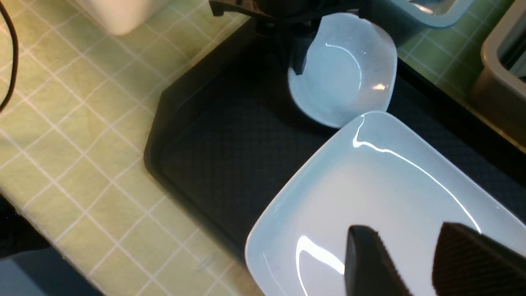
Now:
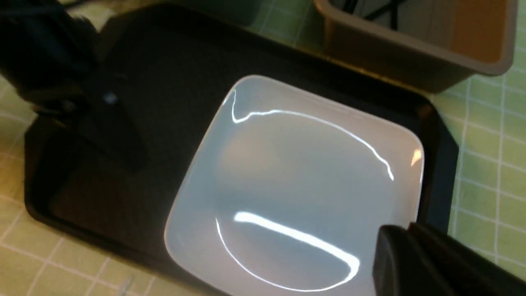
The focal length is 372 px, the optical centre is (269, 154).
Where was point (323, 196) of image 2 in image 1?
[416, 249]
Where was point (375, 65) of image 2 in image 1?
[517, 132]
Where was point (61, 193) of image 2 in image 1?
[176, 155]
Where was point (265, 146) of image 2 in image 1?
[373, 176]
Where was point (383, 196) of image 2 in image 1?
hidden
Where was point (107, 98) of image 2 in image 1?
moved
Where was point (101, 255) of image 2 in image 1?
[193, 225]
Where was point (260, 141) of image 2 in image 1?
[369, 170]
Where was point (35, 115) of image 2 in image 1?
[174, 74]
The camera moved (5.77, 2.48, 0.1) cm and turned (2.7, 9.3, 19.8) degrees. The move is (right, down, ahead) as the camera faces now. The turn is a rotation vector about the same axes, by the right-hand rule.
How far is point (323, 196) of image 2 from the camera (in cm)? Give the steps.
In image 1: (416, 249)
Lens distortion: small
Without the rotation = (416, 249) rotated by (-2.7, -9.3, -19.8) degrees = (377, 219)
Shift in x = 377 − 323 = 54 px
Pixels from centre = 377 − 269 = 108 px
Depth = (focal length × move right − pixels from centre × move ahead) / shift = (372 × 5.77 − 108 × 0.1) / 54 = (2146.44 − 10.8) / 54 = 2135.64 / 54 = 39.5 cm
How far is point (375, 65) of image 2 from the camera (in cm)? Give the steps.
In image 1: (517, 132)
Lens distortion: small
Without the rotation = (517, 132) rotated by (-2.7, -9.3, -19.8) degrees = (421, 85)
Shift in x = 421 − 375 = 46 px
Pixels from centre = 421 − 269 = 152 px
Depth = (focal length × move right − pixels from centre × move ahead) / shift = (372 × 5.77 − 152 × 0.1) / 46 = (2146.44 − 15.2) / 46 = 2131.24 / 46 = 46.3 cm
